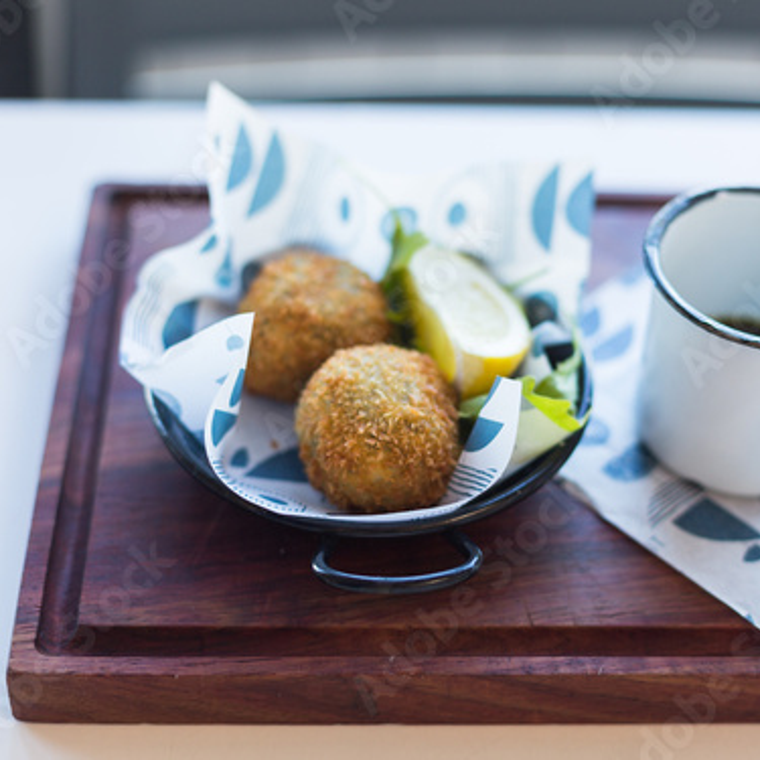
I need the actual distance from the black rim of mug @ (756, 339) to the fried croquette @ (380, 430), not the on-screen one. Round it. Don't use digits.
eleven centimetres
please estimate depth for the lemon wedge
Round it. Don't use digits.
fifty-eight centimetres
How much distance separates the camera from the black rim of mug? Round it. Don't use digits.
fifty-three centimetres
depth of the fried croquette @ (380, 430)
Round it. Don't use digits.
fifty-three centimetres
